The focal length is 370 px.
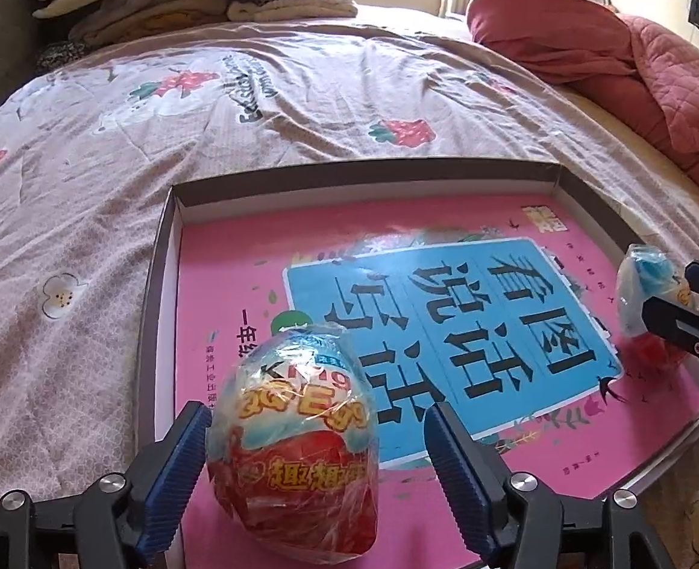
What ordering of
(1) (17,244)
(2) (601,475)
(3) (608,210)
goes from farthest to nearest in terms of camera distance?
(3) (608,210) → (1) (17,244) → (2) (601,475)

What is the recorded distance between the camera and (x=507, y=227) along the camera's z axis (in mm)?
241

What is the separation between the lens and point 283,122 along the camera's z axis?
1.027 feet

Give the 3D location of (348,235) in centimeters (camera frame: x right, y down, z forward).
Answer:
(0.0, -2.9, 22.1)

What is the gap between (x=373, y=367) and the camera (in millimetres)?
160

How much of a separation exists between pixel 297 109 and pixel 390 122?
93 millimetres

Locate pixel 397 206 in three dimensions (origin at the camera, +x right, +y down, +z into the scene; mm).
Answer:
(32, -52, 244)

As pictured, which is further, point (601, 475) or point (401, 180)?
point (401, 180)

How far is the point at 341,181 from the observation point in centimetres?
23.5

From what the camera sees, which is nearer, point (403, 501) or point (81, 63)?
point (403, 501)

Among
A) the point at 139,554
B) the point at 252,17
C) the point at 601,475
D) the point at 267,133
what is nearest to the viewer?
the point at 139,554

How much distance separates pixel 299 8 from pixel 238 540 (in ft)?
3.765

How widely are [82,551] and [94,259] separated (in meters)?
0.190

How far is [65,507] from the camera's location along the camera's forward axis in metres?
0.055

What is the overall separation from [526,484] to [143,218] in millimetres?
247

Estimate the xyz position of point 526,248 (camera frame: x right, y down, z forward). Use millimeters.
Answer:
(118, -25, 228)

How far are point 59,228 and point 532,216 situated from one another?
0.345 meters

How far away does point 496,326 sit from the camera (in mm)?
181

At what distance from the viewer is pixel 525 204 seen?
0.863ft

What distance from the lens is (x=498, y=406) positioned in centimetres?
14.9

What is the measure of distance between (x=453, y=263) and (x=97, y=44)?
1171 mm

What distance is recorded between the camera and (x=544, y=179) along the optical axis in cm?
27.3
